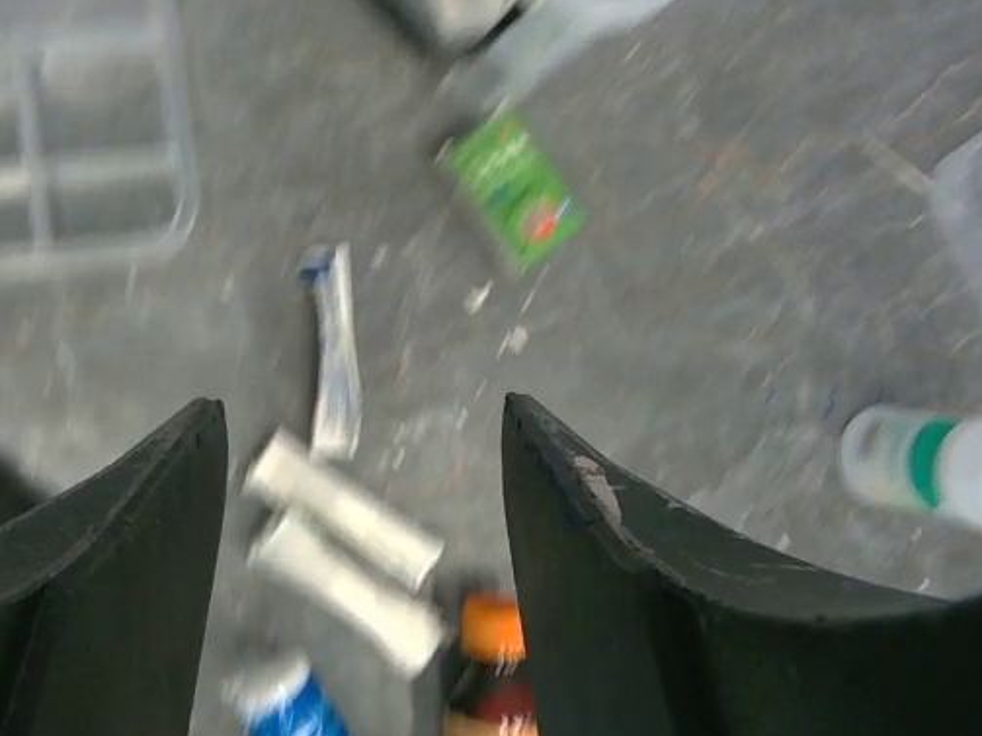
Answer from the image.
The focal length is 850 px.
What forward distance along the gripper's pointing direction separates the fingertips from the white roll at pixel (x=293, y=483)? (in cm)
7.9 centimetres
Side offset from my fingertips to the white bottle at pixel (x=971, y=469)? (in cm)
right by 23.6 centimetres
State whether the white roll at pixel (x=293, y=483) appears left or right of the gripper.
left
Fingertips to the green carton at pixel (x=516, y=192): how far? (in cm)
21.7 centimetres
